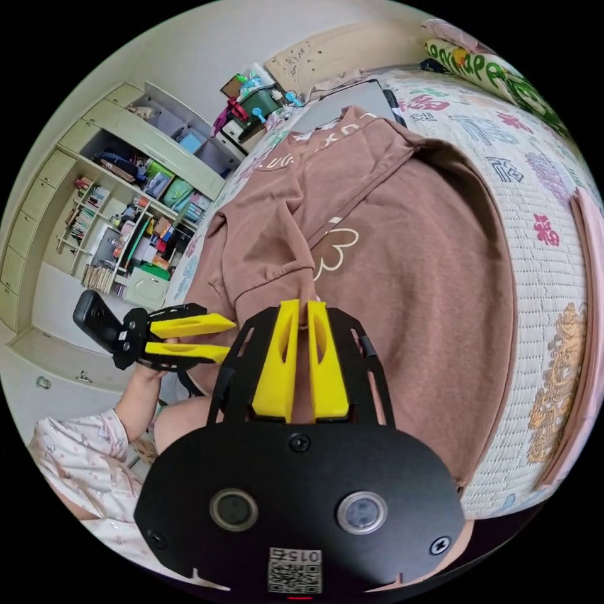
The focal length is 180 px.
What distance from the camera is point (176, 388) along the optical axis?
89.3cm

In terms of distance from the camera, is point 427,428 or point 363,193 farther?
point 363,193

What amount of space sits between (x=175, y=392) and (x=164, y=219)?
3608mm

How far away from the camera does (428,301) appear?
0.201 meters

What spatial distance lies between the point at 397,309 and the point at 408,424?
0.153 metres

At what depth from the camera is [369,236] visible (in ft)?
0.936

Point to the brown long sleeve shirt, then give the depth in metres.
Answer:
(409, 251), 0.233 metres

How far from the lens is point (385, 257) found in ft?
0.845

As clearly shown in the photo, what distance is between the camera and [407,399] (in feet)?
0.598

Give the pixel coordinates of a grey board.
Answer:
[345,104]

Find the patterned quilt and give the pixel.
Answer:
(541,207)

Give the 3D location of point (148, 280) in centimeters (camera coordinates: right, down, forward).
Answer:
(-301.0, -53.7, 266.2)

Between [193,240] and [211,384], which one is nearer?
[211,384]

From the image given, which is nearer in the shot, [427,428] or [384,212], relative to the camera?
[427,428]

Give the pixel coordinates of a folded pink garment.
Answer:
(596,284)

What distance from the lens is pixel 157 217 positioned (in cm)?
269.1

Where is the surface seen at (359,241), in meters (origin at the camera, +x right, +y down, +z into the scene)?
(0.100, -0.119, 0.295)

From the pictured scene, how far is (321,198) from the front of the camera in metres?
0.378

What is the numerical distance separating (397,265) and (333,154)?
0.448m

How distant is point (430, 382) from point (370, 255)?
211mm

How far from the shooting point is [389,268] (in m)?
0.248
